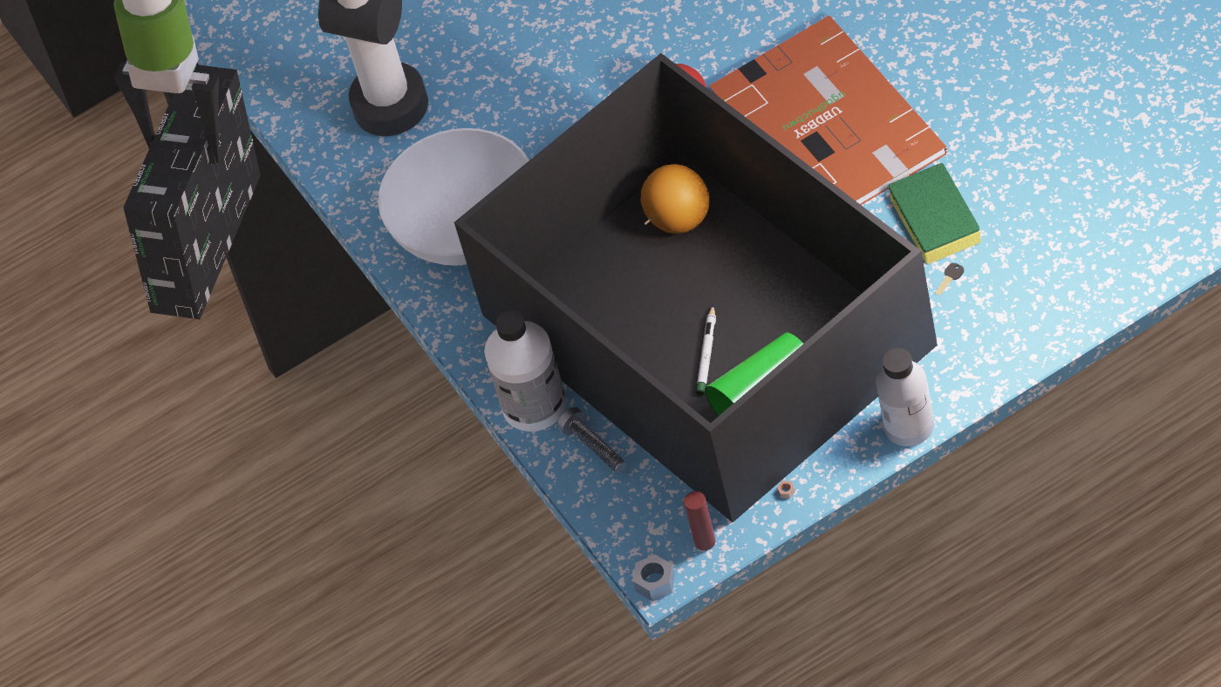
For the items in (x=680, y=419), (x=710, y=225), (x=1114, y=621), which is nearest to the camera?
(x=680, y=419)

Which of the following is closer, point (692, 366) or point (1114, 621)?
point (692, 366)

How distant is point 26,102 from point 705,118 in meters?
1.702

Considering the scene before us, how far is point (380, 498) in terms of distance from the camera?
5.853 meters

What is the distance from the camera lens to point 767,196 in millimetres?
4909

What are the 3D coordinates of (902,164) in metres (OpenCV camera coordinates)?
(0.317, -0.195, 4.958)

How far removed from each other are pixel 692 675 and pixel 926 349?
934mm

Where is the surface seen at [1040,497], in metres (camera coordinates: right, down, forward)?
(0.537, 0.192, 5.697)

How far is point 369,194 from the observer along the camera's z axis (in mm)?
5067

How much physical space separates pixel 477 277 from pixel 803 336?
0.354 m

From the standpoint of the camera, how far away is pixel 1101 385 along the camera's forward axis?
577.9 centimetres

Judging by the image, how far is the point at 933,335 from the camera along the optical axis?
4.811 metres

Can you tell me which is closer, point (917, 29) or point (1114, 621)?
point (917, 29)

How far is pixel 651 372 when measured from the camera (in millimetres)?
4863

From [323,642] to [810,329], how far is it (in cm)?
111.9

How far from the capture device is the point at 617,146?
16.169 feet

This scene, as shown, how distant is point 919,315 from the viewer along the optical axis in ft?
15.635
